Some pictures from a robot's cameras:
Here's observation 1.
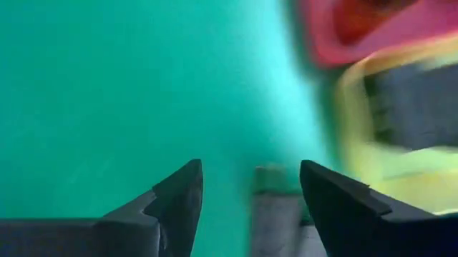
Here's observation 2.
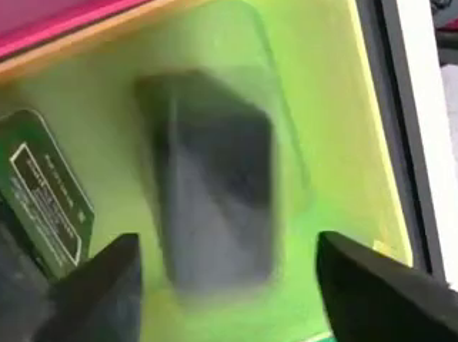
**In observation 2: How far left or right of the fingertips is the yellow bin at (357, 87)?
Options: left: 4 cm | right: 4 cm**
right: 4 cm

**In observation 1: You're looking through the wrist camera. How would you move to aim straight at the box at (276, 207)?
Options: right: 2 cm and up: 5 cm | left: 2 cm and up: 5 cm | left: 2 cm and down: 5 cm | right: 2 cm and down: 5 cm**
right: 2 cm and down: 5 cm

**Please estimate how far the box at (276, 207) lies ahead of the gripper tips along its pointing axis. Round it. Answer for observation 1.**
4 cm.

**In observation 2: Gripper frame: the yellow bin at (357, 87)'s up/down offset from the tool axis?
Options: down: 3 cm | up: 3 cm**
up: 3 cm

